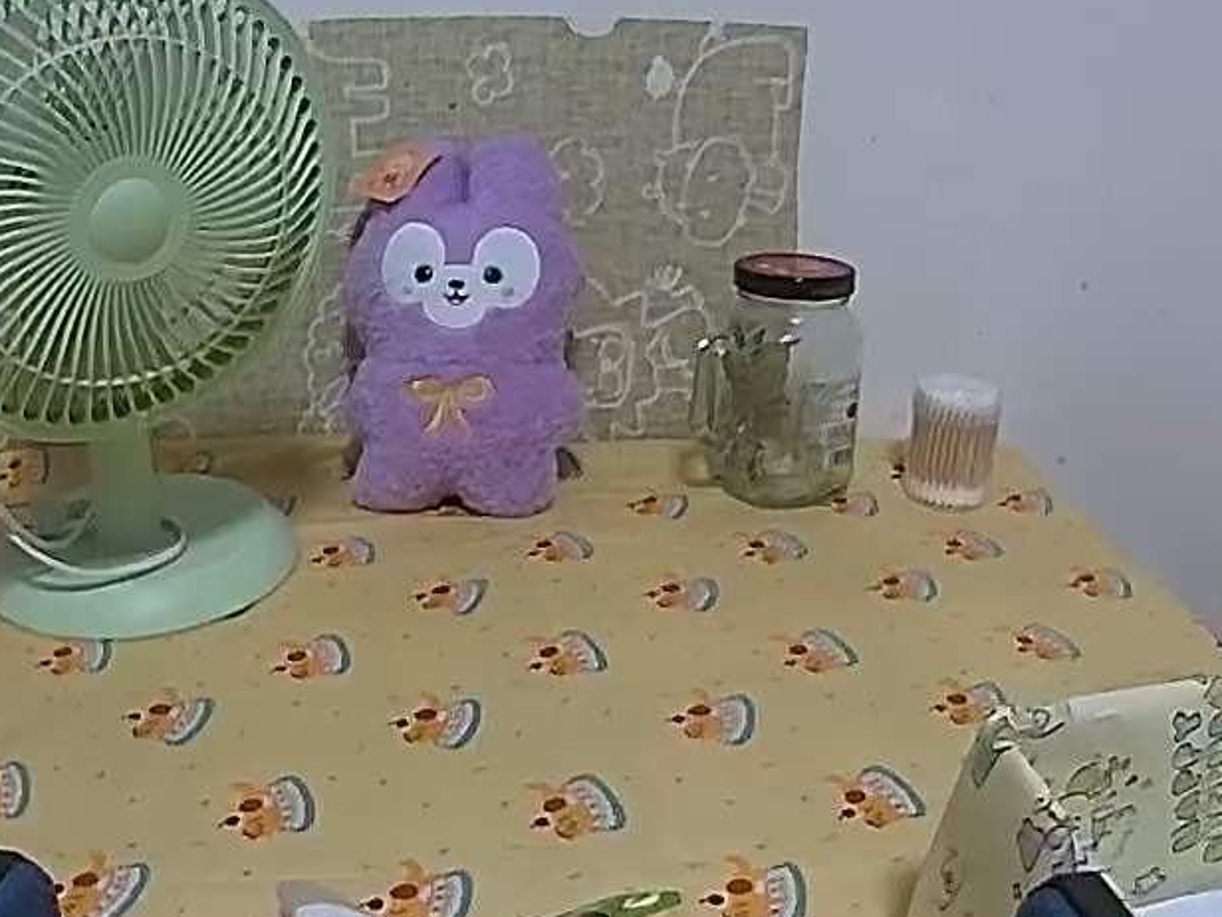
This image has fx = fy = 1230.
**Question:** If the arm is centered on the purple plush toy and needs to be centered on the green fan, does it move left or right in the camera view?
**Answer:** Left.

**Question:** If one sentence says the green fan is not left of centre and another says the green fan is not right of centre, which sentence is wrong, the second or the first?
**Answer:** The first.

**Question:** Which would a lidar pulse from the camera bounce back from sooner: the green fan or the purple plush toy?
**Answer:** The green fan.

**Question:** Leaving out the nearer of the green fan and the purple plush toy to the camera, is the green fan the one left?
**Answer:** No.

